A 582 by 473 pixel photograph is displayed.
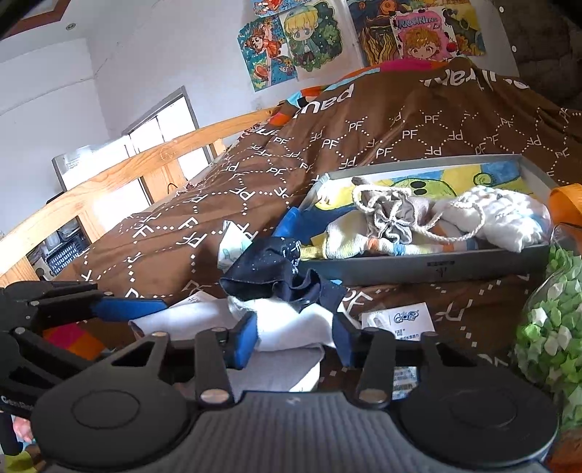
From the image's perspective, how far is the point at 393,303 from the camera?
0.710ft

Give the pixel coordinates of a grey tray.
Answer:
(429, 271)

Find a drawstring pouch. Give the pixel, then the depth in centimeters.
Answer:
[391,215], 20.7 centimeters

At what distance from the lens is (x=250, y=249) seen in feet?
0.66

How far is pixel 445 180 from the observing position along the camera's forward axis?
0.36 meters

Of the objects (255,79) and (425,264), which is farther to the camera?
(255,79)

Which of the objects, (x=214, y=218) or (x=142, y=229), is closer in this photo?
(x=142, y=229)

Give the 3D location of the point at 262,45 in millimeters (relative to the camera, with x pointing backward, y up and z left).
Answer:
(-1006, 993, 153)

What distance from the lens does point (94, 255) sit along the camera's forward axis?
28.6 cm

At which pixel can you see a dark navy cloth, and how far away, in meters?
[276, 273], 0.183 meters

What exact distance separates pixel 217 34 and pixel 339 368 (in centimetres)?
157.4

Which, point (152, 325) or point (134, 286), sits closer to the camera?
point (152, 325)

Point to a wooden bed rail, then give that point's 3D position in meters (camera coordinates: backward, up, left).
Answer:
(127, 171), at (-0.513, 0.186, 0.381)

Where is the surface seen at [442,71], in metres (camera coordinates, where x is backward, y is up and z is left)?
(-0.491, 0.457, -0.373)

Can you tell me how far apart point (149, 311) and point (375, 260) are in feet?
0.61

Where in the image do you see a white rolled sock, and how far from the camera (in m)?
[291,324], 0.164 m

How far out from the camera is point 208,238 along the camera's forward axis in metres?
0.33

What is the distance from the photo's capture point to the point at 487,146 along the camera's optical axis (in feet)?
1.21

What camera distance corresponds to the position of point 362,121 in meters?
0.53

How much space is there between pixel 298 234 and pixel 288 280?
0.15 metres

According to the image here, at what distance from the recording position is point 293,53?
98.1 centimetres

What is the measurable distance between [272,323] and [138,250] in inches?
9.39
